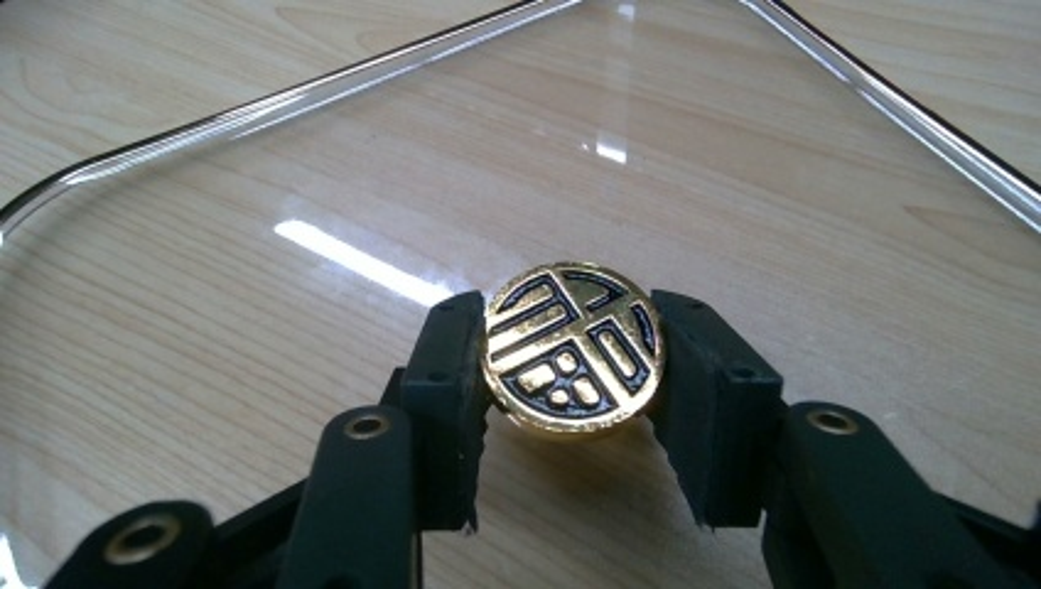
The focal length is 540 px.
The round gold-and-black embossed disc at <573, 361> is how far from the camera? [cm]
Around 8 centimetres.
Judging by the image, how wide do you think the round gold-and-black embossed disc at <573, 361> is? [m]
roughly 0.03 metres
